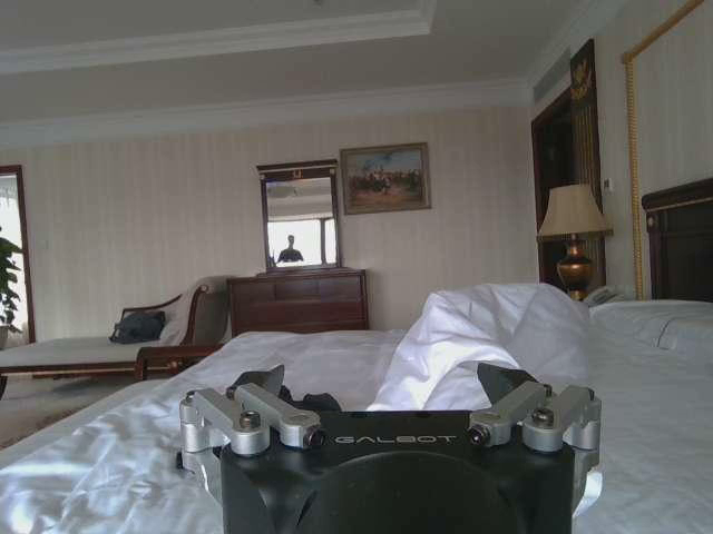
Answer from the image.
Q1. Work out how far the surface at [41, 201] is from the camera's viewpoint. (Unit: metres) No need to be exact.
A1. Around 4.19m.

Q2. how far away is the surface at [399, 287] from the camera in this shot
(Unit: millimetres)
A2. Around 4036mm.

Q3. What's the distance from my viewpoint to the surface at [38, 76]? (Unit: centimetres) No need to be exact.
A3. Around 324cm.

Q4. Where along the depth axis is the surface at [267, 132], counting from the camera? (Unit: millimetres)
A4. Around 4054mm.

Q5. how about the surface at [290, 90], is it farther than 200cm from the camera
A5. Yes.

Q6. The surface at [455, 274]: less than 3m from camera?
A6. No.

